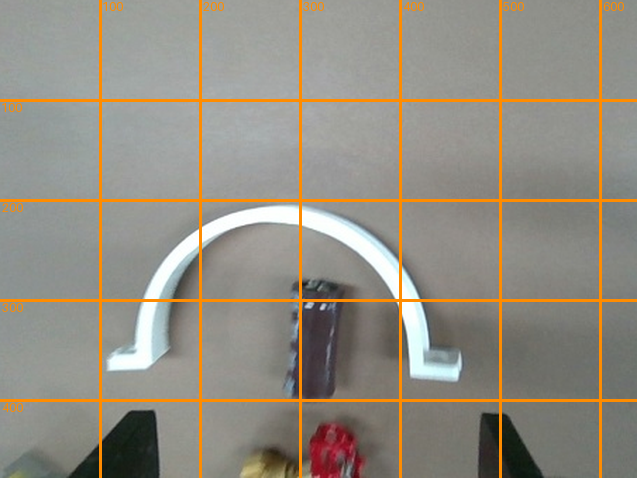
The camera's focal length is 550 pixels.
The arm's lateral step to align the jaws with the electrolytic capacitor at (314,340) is 10 mm left.
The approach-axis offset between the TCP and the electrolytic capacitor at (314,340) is 129 mm.
